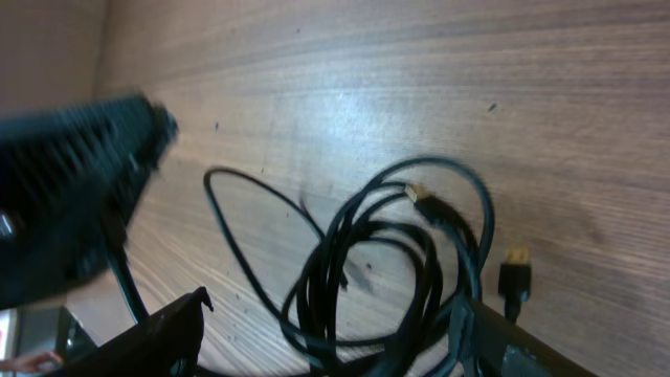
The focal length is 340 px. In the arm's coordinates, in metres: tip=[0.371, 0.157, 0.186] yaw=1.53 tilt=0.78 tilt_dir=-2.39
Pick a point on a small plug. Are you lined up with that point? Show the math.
Small plug: pixel (515, 267)
Going straight down, the gripper lands at: (482, 255)
Error right in the picture ≈ 0.022 m
Error up in the picture ≈ -0.007 m
Picture right, in the arm's axes = (cos(yaw), sin(yaw)) = (cos(1.53), sin(1.53)) = (0.041, 0.999)
Picture up, in the arm's axes = (-sin(yaw), cos(yaw)) = (-0.999, 0.041)
Move = error right × picture right + error up × picture up = 0.022 × (0.041, 0.999) + (-0.007) × (-0.999, 0.041) = (0.008, 0.022) m
New position = tip + move = (0.371, 0.157) + (0.008, 0.022) = (0.379, 0.179) m
Length of the move = √(0.008² + 0.022²) = 0.023 m
Lined up (within 0.02 m)? 0.023 ≥ 0.02, so no
